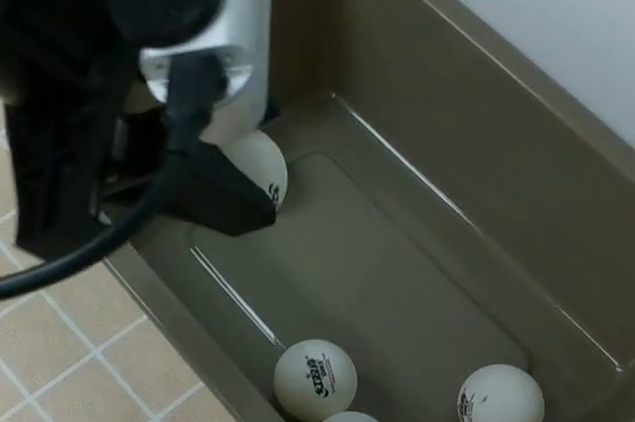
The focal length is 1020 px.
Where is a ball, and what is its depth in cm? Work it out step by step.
Pixel: (501, 397)
Endpoints: (458, 406), (544, 406)
Apparent size = 544 - 458 = 86 px
Real size ≈ 3.9 cm
Distance from the camera = focal length × real size / apparent size = 1020 × 3.9 / 86 = 46.3 cm
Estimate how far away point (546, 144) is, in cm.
49.7
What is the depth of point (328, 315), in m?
0.528
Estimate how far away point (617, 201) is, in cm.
48.1
